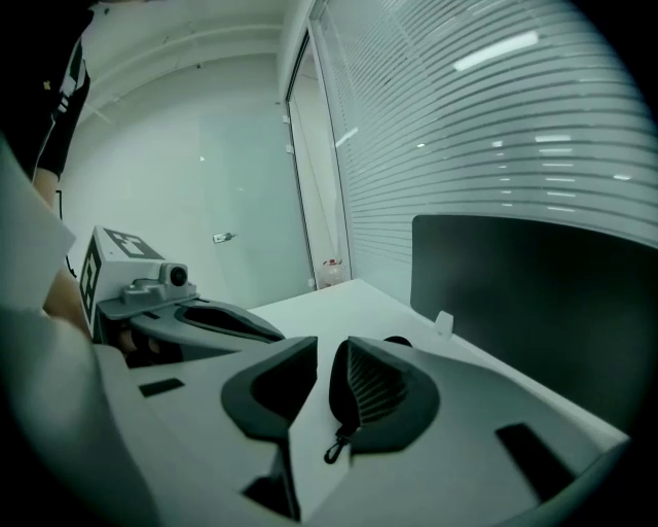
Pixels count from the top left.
Give me the depth of point column 358, row 320. [m] -> 0.387
Please tell me whether point column 337, row 268 or point column 212, row 243 is farther from the camera. -> point column 337, row 268
is point column 412, row 220 closer than 0.19 m to the camera
Answer yes or no. -> No
Camera distance of point column 471, row 227 in m? -> 0.190
need distance point column 337, row 268 to point column 412, row 220
[m] -> 1.459
Need depth of point column 366, row 151 from the camera. [m] -> 0.408
What's the range from the camera to point column 268, row 196 in m? -> 1.289
